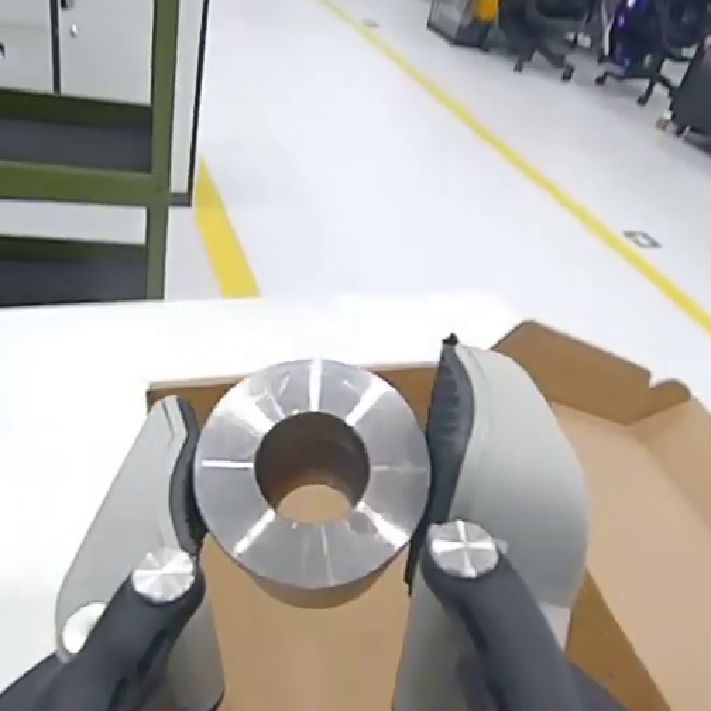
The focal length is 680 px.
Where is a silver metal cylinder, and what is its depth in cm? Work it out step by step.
Position in the image: (312, 411)
Edge pixels: (230, 555), (395, 389)
Size in pixels = sqrt((395 - 230)^2 + (555 - 389)^2) = 234 px
Real size: about 3.9 cm
Distance = focal length * real size / size in pixels = 680 * 3.9 / 234 = 11.3 cm
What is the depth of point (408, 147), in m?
2.49
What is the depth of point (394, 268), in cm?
182.2
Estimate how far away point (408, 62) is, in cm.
330.9
